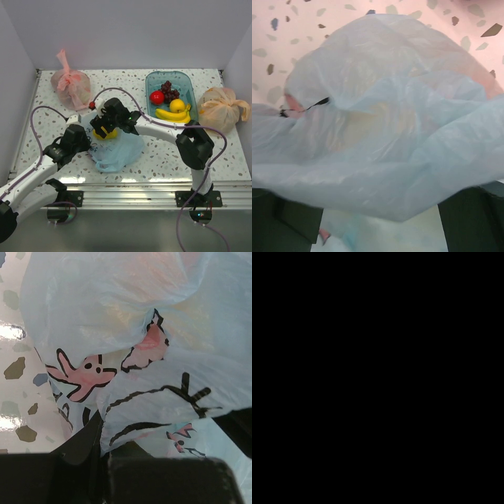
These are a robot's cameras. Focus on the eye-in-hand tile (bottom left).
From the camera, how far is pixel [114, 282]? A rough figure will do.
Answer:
11 cm.
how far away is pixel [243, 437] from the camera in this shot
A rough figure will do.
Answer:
11 cm.
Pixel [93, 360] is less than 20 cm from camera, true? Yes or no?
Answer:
Yes.
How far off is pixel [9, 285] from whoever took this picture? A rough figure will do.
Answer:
19 cm.
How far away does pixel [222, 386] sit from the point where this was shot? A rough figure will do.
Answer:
8 cm.
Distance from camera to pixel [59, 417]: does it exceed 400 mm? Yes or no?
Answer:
No.
